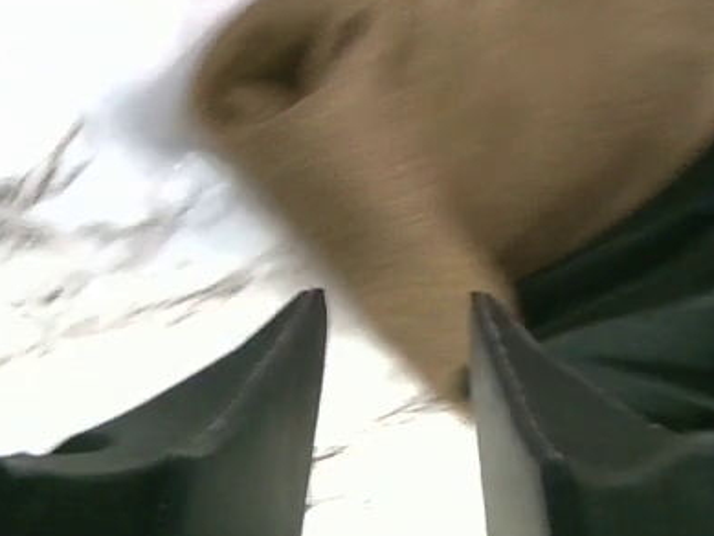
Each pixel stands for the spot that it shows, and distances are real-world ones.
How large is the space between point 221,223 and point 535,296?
3.83 inches

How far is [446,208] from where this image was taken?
223mm

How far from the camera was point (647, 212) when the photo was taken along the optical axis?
20.6cm

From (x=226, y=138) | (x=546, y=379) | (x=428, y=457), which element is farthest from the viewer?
(x=428, y=457)

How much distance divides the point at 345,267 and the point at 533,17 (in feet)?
0.32

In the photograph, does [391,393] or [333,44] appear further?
[391,393]

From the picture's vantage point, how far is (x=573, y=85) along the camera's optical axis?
22.8 centimetres

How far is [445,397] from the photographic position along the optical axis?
0.22 meters

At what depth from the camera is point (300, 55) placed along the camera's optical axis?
17.2 centimetres

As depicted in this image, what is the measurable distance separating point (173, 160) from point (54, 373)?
0.06 meters

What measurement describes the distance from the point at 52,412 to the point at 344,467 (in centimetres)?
10.2

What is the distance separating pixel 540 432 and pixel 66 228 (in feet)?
0.44

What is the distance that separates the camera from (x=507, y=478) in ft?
0.28

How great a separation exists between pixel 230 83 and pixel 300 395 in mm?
81

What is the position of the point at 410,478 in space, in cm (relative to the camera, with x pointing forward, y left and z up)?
(27.7, -2.1, -7.9)

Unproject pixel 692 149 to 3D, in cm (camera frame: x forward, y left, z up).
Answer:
(26.7, -13.1, 4.6)

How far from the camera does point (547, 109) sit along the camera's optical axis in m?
0.23

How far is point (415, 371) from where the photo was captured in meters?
0.21

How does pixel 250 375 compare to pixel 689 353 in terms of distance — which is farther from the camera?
pixel 689 353

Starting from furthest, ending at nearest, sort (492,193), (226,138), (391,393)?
(391,393), (492,193), (226,138)

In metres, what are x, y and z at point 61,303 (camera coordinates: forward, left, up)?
(0.182, 0.071, -0.008)

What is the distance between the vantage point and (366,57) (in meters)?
0.17
